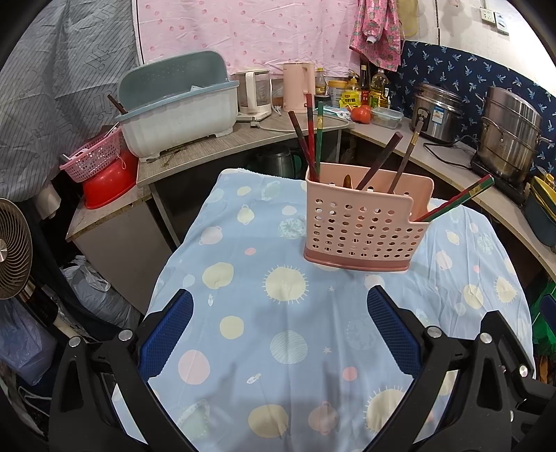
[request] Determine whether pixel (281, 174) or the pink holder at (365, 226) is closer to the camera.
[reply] Closer: the pink holder at (365, 226)
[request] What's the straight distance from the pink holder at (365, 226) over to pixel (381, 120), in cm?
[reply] Roughly 81.4 centimeters in a straight line.
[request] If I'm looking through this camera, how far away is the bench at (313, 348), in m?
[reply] Depth: 0.239 meters.
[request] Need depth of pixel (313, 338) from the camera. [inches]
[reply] That's 9.8 inches.
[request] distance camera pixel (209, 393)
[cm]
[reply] Close to 19.1 centimeters.
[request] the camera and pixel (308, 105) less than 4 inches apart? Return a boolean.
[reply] false
